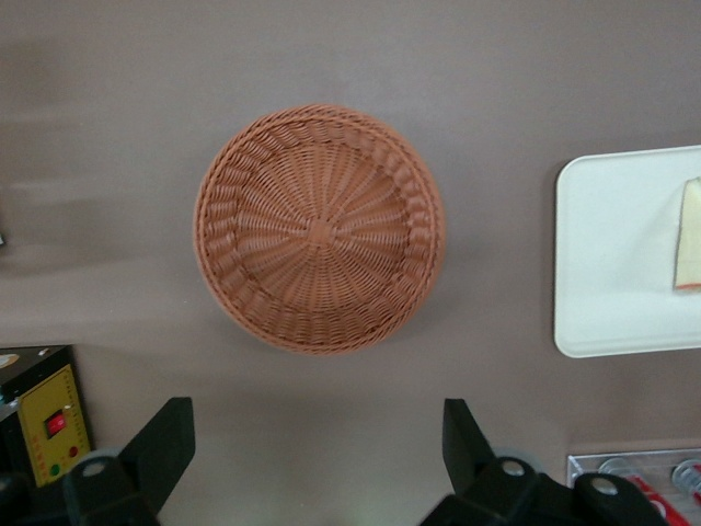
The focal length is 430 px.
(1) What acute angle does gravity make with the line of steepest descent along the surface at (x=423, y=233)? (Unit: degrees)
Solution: Approximately 28 deg.
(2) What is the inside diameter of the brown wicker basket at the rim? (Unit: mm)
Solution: Approximately 273 millimetres.
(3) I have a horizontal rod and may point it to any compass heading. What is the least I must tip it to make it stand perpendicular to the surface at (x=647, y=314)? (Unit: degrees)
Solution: Approximately 89 deg.
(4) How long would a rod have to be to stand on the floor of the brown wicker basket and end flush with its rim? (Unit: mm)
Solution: Approximately 46 millimetres.
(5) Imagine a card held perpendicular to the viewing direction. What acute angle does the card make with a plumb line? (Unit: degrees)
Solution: Approximately 78 deg.
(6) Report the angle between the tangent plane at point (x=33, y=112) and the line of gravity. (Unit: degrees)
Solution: Approximately 90 deg.
